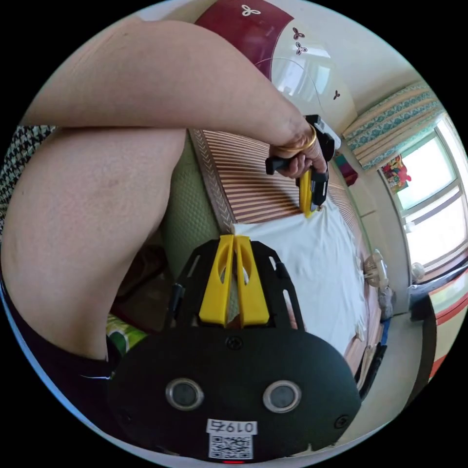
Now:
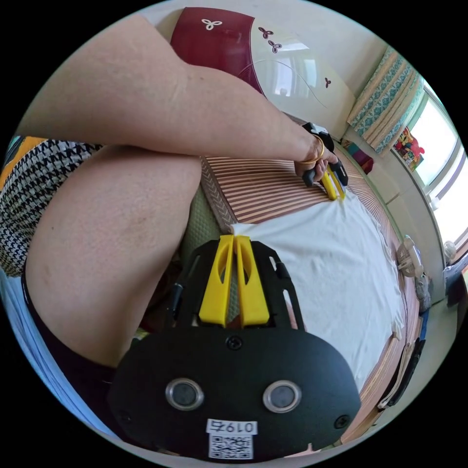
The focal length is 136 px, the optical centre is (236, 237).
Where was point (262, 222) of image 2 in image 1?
[259, 223]
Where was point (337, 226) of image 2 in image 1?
[319, 234]
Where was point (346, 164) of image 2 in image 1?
[332, 173]
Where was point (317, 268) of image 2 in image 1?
[299, 271]
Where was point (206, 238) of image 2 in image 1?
[204, 235]
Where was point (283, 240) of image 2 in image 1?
[276, 242]
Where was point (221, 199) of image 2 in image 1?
[221, 194]
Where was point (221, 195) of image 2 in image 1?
[221, 190]
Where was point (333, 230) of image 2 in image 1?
[315, 237]
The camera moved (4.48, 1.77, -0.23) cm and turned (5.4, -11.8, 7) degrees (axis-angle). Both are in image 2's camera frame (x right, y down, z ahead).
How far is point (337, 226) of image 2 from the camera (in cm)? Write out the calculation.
In image 1: (319, 234)
Lens distortion: too large to triangulate
Depth by eye ≈ 31.9 cm
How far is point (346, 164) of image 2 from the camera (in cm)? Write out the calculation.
In image 1: (332, 173)
Lens distortion: too large to triangulate
Depth by eye ≈ 88.6 cm
